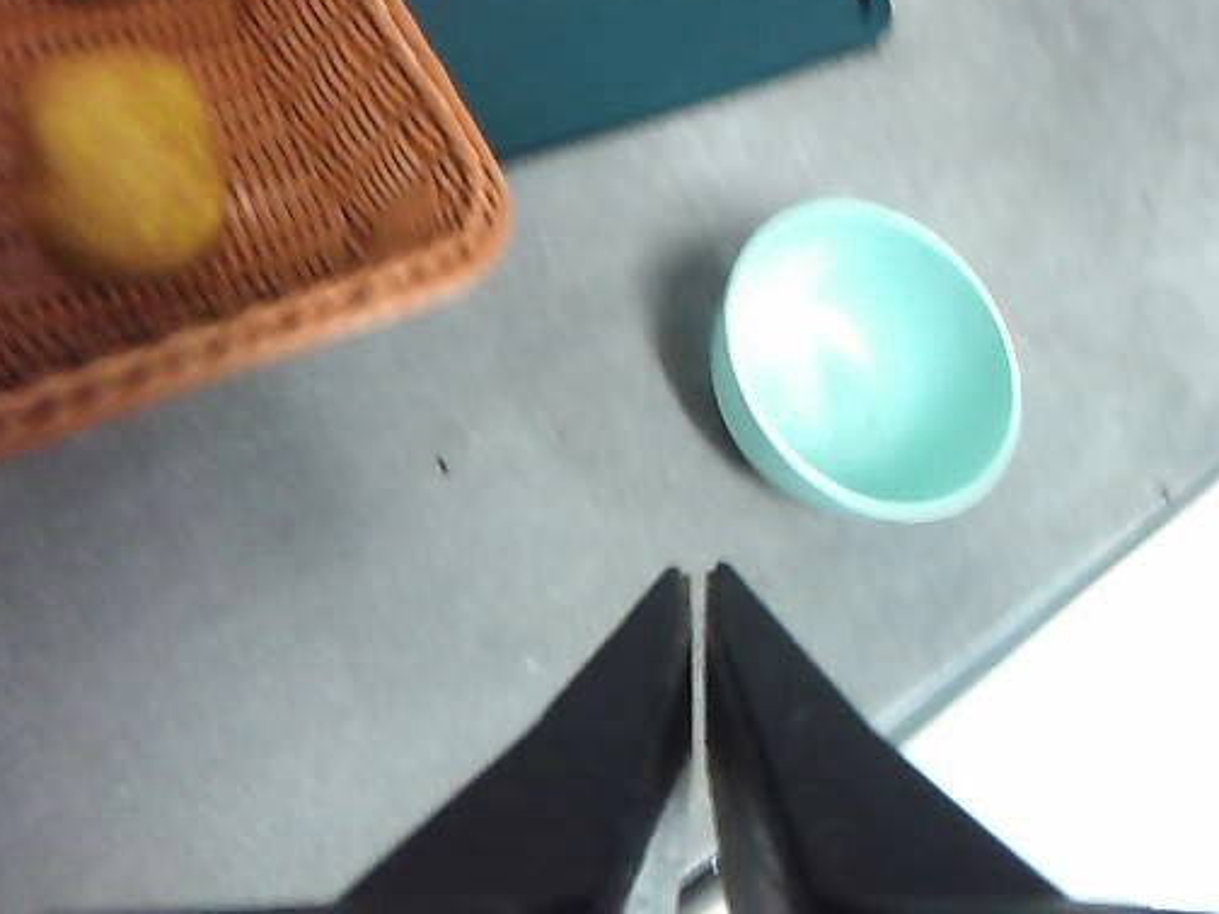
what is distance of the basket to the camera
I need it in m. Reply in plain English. In camera coordinates, the basket has a depth of 0.316 metres.
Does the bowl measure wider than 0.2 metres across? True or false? False.
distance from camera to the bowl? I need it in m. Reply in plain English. The depth of the bowl is 0.458 metres.
